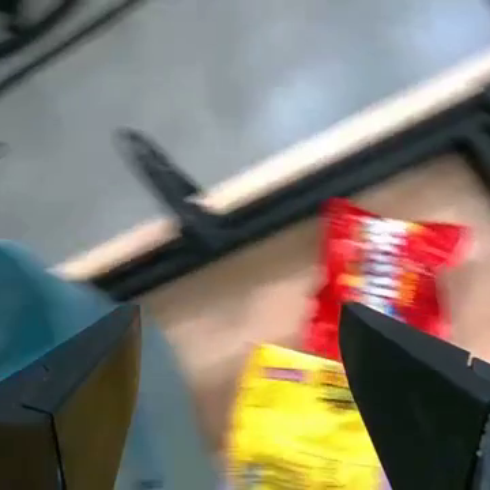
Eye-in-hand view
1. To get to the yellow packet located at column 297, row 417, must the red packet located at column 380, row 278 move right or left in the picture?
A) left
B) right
A
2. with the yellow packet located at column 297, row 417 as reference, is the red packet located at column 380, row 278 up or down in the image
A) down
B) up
B
